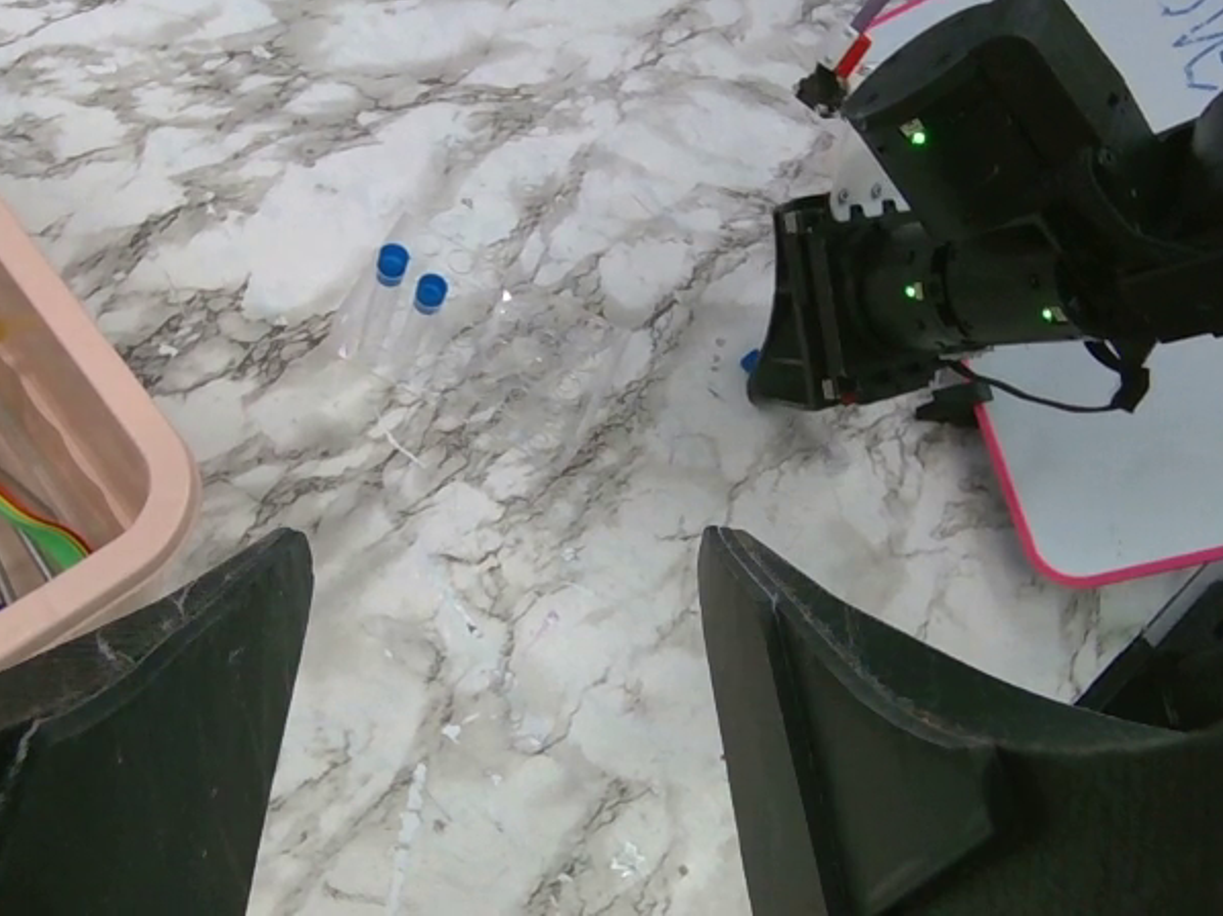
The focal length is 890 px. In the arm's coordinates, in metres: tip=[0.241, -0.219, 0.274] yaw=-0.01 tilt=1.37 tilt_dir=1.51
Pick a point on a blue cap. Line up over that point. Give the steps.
Blue cap: pixel (389, 262)
Where the gripper would land: (362, 762)
Offset right in the image ≈ -0.015 m (as if seen from straight overhead; perspective puts the point's pixel right of the landing spot)
Offset up in the image ≈ 0.189 m
Image right, in the arm's axes = (cos(yaw), sin(yaw)) = (cos(-0.01), sin(-0.01)) = (1.000, -0.010)
Image up, in the arm's axes = (-sin(yaw), cos(yaw)) = (0.010, 1.000)
Move = offset right × image right + offset up × image up = -0.015 × (1.000, -0.010) + 0.189 × (0.010, 1.000) = (-0.013, 0.189) m
Target = tip + move = (0.241, -0.219) + (-0.013, 0.189) = (0.228, -0.030) m
Length of the move = √((-0.013)² + 0.189²) = 0.189 m
Lined up before moving (within 0.02 m)? 0.189 ≥ 0.02, so no
